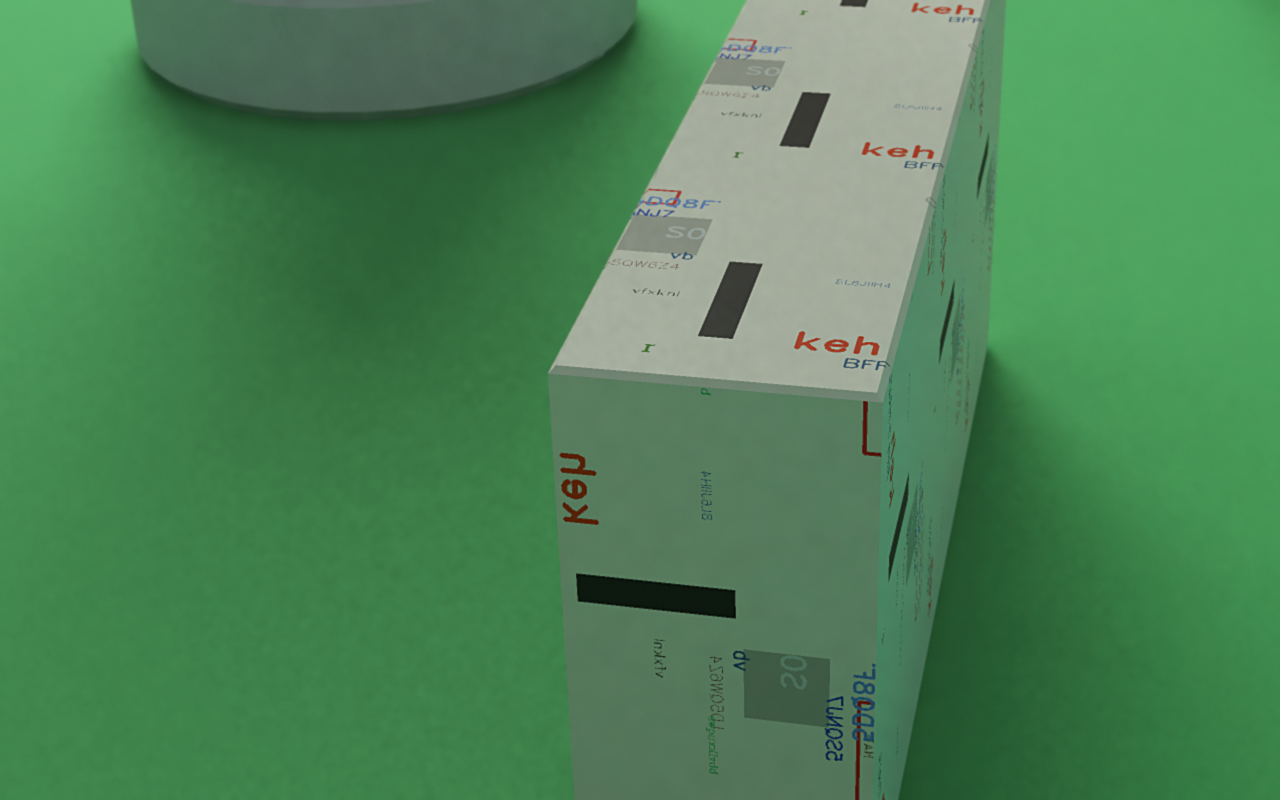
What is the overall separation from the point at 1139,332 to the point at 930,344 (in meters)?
0.146

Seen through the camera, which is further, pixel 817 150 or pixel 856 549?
pixel 817 150

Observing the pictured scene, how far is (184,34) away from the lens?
0.553m

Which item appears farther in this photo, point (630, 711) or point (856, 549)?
point (630, 711)

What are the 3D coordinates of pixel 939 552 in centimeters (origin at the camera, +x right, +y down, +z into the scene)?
(4.9, 2.5, 36.1)

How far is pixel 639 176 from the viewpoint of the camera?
0.516m

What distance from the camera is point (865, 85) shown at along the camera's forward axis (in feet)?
1.095

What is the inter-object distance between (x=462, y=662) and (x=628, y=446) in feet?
0.335

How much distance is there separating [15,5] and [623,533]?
42.0cm

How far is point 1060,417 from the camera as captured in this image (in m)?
0.416

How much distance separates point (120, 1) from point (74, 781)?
34.8 cm

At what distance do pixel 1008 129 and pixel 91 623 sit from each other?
0.264m

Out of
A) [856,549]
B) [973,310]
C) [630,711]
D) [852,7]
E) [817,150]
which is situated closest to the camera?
[856,549]

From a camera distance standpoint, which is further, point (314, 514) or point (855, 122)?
point (314, 514)

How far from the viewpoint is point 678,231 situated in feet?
0.960

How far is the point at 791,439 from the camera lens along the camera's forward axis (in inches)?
10.22

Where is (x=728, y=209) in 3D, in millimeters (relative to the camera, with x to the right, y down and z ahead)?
(12, -26, 298)

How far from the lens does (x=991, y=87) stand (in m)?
0.386

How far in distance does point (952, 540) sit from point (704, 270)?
0.383 feet

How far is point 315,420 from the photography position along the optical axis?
424mm

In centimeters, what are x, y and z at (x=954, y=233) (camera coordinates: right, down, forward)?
(4.8, -2.5, 33.5)

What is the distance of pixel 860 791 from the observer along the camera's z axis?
0.931 feet

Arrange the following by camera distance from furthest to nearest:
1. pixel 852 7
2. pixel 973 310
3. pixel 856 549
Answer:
pixel 973 310 > pixel 852 7 > pixel 856 549
